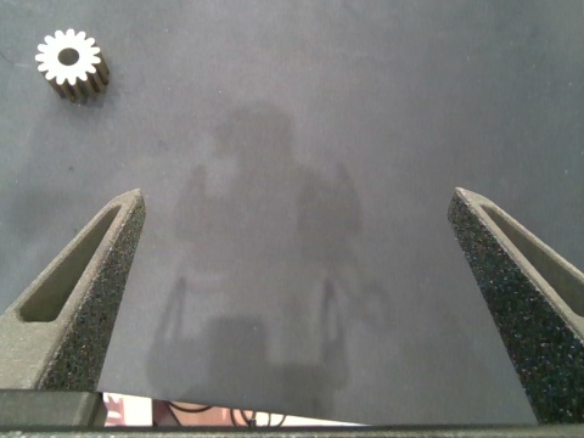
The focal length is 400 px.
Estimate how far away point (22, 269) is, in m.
0.26
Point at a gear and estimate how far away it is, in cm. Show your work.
Position in the image: (73, 68)
Endpoints: (43, 75), (99, 53)
Span in pixels = √((99 - 43)² + (75 - 53)²) = 60 px
Actual span ≈ 4.0 cm
Distance from the camera = focal length · actual span / span in pixels = 400 · 4.0 / 60 = 26.7 cm
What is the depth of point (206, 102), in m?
0.30
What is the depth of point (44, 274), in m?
0.09
